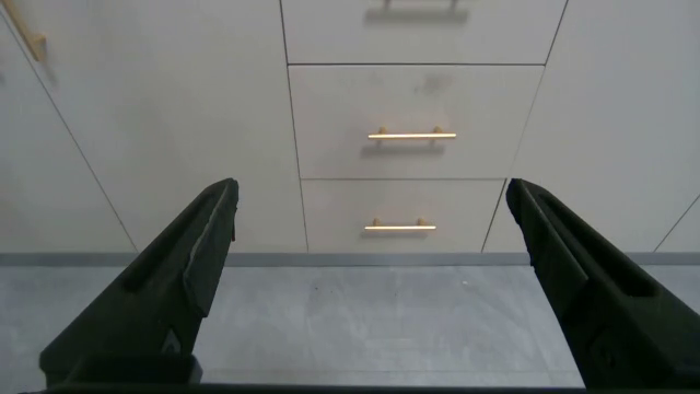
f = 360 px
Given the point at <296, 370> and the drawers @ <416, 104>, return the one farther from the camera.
The point at <296, 370> is the farther one.
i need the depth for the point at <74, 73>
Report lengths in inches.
22.9 in from the camera.
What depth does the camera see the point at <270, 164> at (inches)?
I'd estimate 27.8 in.
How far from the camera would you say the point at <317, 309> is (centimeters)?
It's about 81.8 cm away.
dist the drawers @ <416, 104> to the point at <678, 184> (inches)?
approx 24.1 in
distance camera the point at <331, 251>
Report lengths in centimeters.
89.1 cm or so.
